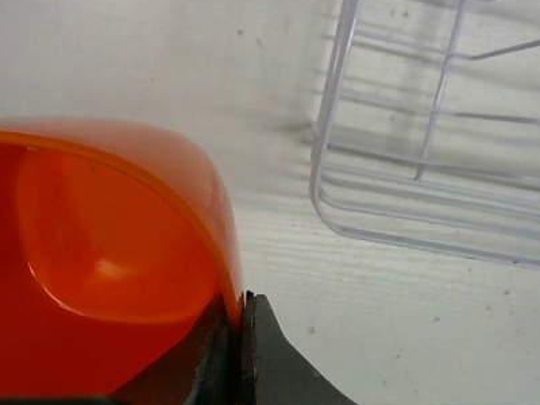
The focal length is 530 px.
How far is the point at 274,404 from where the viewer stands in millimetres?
74

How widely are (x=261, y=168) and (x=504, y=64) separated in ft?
0.521

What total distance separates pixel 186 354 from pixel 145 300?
112mm

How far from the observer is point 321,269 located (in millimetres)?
341

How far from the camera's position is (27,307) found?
19.3cm

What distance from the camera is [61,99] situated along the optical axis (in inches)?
11.97

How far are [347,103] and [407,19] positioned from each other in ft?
0.188

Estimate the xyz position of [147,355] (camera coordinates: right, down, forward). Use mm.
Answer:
(-46, 58, 194)

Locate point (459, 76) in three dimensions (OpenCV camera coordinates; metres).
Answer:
(0.114, -0.075, 0.322)

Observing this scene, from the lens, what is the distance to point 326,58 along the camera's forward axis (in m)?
0.313

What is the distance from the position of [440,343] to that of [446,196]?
0.344ft

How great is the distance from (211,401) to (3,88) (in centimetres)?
27.0

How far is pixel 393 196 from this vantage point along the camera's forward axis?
0.335m

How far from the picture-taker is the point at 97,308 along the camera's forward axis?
205mm

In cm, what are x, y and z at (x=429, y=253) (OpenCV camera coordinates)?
(10.5, 3.4, 34.6)

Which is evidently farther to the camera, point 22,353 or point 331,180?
point 331,180

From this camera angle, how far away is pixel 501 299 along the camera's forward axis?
35.8cm

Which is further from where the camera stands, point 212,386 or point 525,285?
point 525,285

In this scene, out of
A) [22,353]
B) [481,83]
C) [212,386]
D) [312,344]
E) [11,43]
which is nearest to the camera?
[212,386]

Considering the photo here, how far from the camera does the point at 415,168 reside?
33.3 centimetres

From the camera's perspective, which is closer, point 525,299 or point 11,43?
point 11,43

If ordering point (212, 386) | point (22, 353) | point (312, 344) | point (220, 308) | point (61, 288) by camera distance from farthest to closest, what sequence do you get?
point (312, 344)
point (61, 288)
point (22, 353)
point (220, 308)
point (212, 386)

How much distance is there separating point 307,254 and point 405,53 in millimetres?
135
